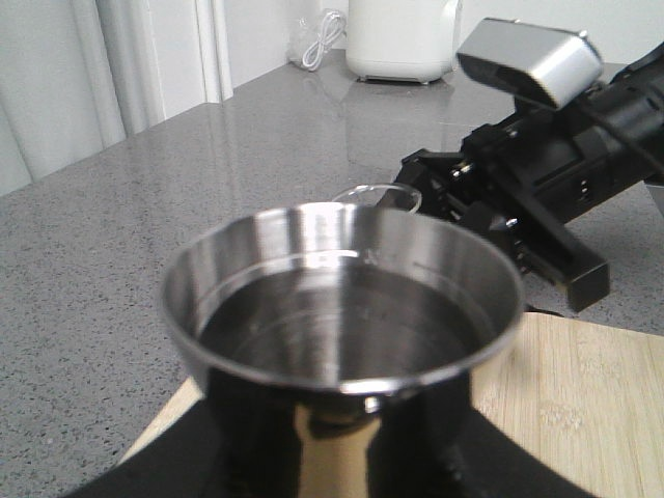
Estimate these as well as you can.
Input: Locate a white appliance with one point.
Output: <400, 39>
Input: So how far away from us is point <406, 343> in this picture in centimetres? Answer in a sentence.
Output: Point <406, 343> lies at roughly 9.4 cm from the camera.
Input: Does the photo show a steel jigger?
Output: Yes.
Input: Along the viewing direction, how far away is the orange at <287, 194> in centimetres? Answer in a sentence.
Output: There isn't an orange in this view.
